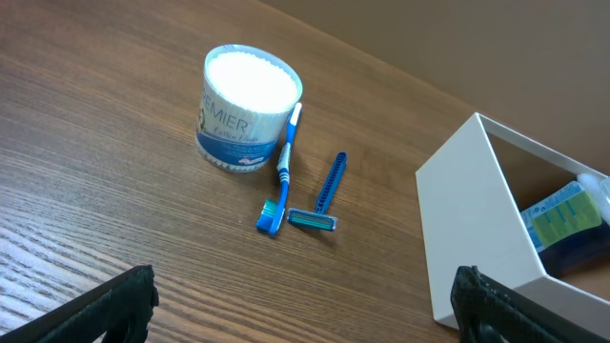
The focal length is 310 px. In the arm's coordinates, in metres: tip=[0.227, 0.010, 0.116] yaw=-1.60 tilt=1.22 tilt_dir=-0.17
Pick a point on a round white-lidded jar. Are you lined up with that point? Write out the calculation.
Round white-lidded jar: pixel (253, 86)
Going straight down, the gripper lands: below the image
Offset right in the image ≈ -0.024 m
Offset up in the image ≈ 0.178 m
Image right, in the arm's axes = (cos(yaw), sin(yaw)) = (cos(-1.60), sin(-1.60)) = (-0.029, -1.000)
Image up, in the arm's axes = (-sin(yaw), cos(yaw)) = (1.000, -0.029)
Move = offset right × image right + offset up × image up = -0.024 × (-0.029, -1.000) + 0.178 × (1.000, -0.029) = (0.179, 0.019) m
New position = tip + move = (0.227, 0.010) + (0.179, 0.019) = (0.406, 0.029) m
Distance to move = √(0.179² + 0.019²) = 0.180 m
Lined up (within 0.02 m)? 0.180 ≥ 0.02, so no
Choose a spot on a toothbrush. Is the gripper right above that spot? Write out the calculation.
Toothbrush: pixel (272, 213)
Going straight down, the gripper lands: below the image
Offset right in the image ≈ 0.019 m
Offset up in the image ≈ 0.110 m
Image right, in the arm's axes = (cos(yaw), sin(yaw)) = (cos(-1.60), sin(-1.60)) = (-0.029, -1.000)
Image up, in the arm's axes = (-sin(yaw), cos(yaw)) = (1.000, -0.029)
Move = offset right × image right + offset up × image up = 0.019 × (-0.029, -1.000) + 0.110 × (1.000, -0.029) = (0.109, -0.022) m
New position = tip + move = (0.227, 0.010) + (0.109, -0.022) = (0.336, -0.012) m
Distance to move = √(0.109² + (-0.022)²) = 0.111 m
Lined up (within 0.02 m)? 0.111 ≥ 0.02, so no
